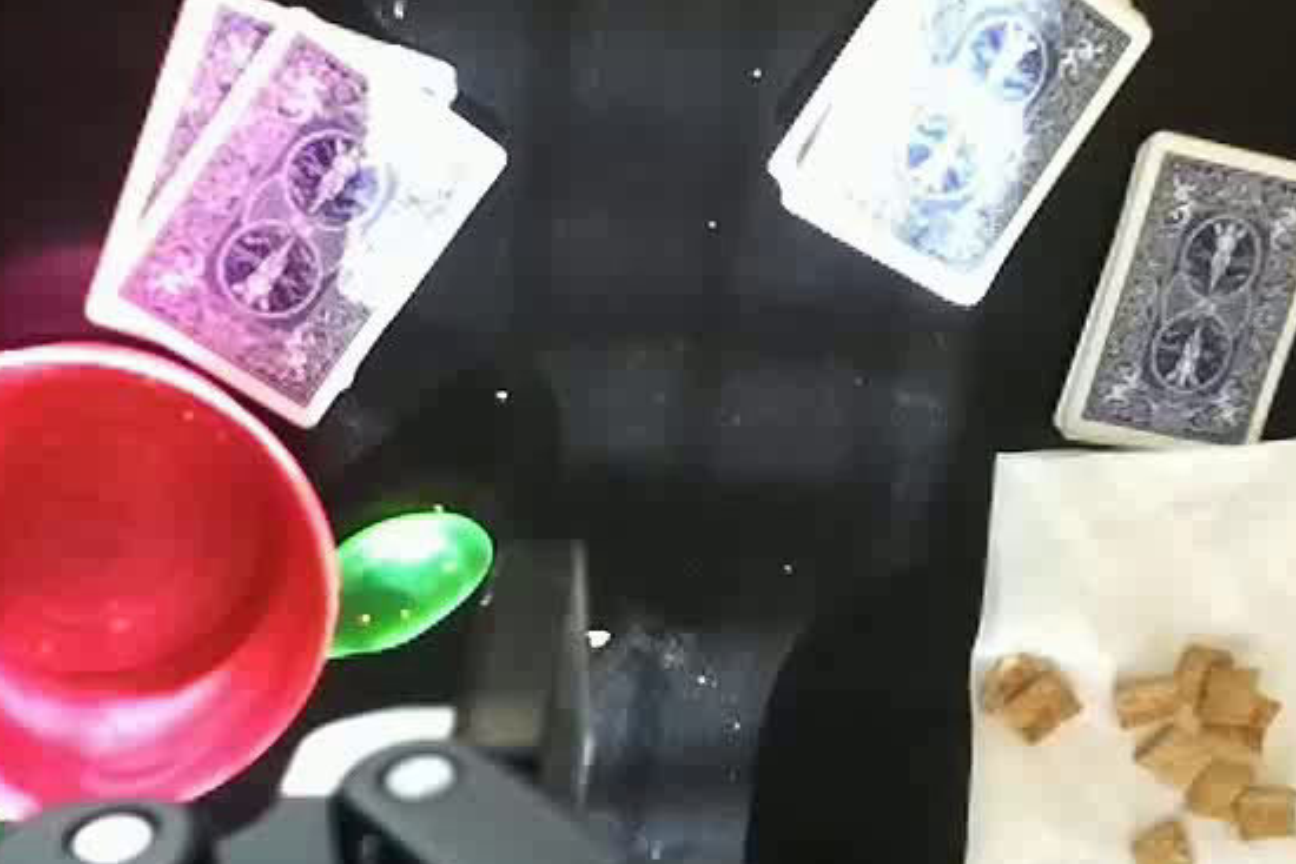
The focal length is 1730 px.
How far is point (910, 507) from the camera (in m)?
0.496
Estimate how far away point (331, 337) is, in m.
0.443
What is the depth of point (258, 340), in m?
0.439
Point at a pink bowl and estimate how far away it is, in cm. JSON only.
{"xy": [55, 580], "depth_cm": 44.8}
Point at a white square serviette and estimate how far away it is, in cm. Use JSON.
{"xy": [1271, 549], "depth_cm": 52.5}
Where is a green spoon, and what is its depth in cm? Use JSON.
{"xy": [411, 561], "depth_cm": 45.8}
